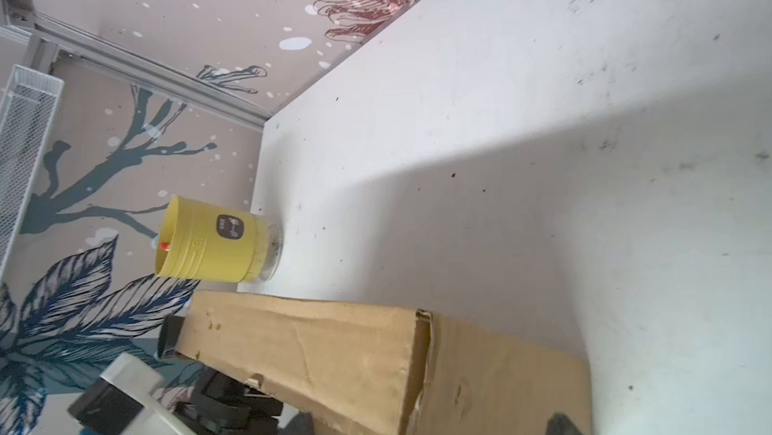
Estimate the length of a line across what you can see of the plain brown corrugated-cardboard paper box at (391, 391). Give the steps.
Physical size ≈ 21.4 cm
Edge pixels: (233, 377), (589, 409)
Size in pixels = √((589 - 233)² + (409 - 377)²) = 357 px
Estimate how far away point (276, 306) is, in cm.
20.8
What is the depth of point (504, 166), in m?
0.322
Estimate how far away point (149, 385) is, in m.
0.275
